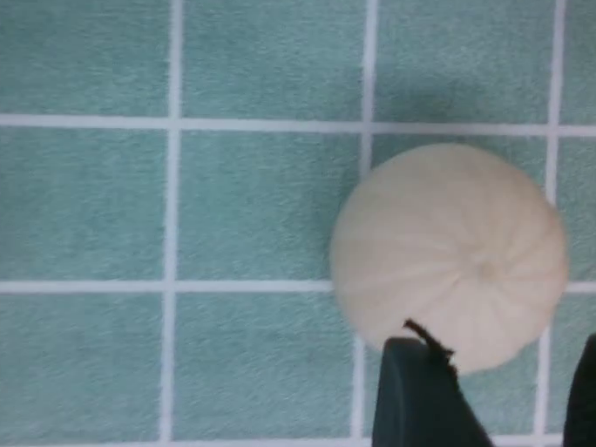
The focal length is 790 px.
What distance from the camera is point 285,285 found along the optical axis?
0.649ft

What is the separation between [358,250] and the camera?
17.5 centimetres

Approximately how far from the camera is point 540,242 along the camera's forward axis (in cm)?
17.2

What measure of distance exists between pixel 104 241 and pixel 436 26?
0.322ft

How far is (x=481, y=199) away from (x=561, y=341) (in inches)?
2.54

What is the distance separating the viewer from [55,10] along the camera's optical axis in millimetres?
180

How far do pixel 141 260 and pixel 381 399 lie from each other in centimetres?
9.0

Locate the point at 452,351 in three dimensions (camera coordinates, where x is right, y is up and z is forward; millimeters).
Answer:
(32, -27, 170)

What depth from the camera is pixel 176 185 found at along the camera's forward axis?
189 millimetres

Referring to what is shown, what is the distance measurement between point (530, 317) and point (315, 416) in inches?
2.34

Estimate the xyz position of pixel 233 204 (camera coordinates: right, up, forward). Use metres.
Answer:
(-0.016, 0.005, 0.193)

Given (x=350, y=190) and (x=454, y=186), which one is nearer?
(x=454, y=186)

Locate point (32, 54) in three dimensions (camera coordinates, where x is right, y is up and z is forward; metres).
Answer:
(-0.062, 0.040, 0.179)

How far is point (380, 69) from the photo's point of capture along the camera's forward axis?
7.83 inches

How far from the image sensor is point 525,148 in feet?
0.686

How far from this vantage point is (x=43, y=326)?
0.606 ft

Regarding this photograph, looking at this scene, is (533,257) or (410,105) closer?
(533,257)

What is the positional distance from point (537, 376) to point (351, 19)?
103 millimetres

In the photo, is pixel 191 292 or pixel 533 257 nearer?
pixel 533 257

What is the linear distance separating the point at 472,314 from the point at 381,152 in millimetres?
51

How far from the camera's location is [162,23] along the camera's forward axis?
18.6cm
